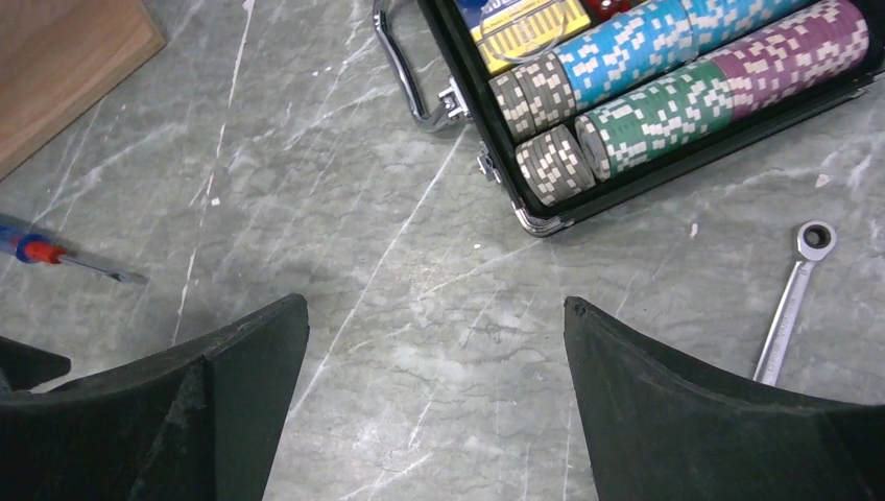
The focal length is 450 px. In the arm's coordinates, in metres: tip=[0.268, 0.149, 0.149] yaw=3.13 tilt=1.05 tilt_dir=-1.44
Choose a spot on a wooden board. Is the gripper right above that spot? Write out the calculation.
Wooden board: pixel (75, 42)
Going straight down, the gripper lands at: (495, 314)
Error right in the image ~ -0.346 m
Error up in the image ~ 0.226 m
Image right, in the arm's axes = (cos(yaw), sin(yaw)) = (cos(3.13), sin(3.13)) = (-1.000, 0.012)
Image up, in the arm's axes = (-sin(yaw), cos(yaw)) = (-0.012, -1.000)
Move = error right * image right + error up * image up = -0.346 * (-1.000, 0.012) + 0.226 * (-0.012, -1.000) = (0.343, -0.230) m
Target = tip + move = (0.268, 0.149) + (0.343, -0.230) = (0.611, -0.081) m
Length of the move = sqrt(0.343**2 + (-0.230)**2) = 0.413 m
Lined up (within 0.02 m)? 0.413 >= 0.02, so no
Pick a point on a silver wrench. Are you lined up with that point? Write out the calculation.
Silver wrench: pixel (815, 234)
Going straight down, the gripper lands at: (495, 314)
Error right in the image ~ 0.182 m
Error up in the image ~ 0.044 m
Image right, in the arm's axes = (cos(yaw), sin(yaw)) = (cos(3.13), sin(3.13)) = (-1.000, 0.012)
Image up, in the arm's axes = (-sin(yaw), cos(yaw)) = (-0.012, -1.000)
Move = error right * image right + error up * image up = 0.182 * (-1.000, 0.012) + 0.044 * (-0.012, -1.000) = (-0.183, -0.042) m
Target = tip + move = (0.268, 0.149) + (-0.183, -0.042) = (0.085, 0.107) m
Length of the move = sqrt((-0.183)**2 + (-0.042)**2) = 0.188 m
Lined up (within 0.02 m)? 0.188 >= 0.02, so no
